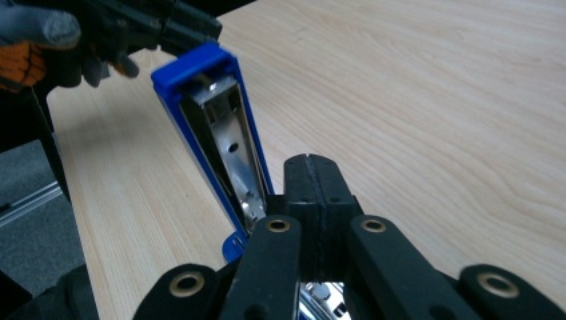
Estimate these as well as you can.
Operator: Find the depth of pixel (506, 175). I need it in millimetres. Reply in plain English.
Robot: In camera coordinates, pixel (506, 175) has a depth of 196 mm.
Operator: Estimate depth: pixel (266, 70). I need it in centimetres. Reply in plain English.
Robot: In camera coordinates, pixel (266, 70) has a depth of 33.4 cm.
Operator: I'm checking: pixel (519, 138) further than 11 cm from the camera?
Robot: Yes
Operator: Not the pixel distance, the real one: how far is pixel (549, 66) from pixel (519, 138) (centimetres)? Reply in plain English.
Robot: The segment joining pixel (549, 66) and pixel (519, 138) has a length of 10.8 cm.
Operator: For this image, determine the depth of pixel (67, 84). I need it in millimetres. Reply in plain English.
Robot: Along the camera's viewing axis, pixel (67, 84) is 227 mm out.
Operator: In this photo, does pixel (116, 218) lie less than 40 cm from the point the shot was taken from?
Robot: Yes
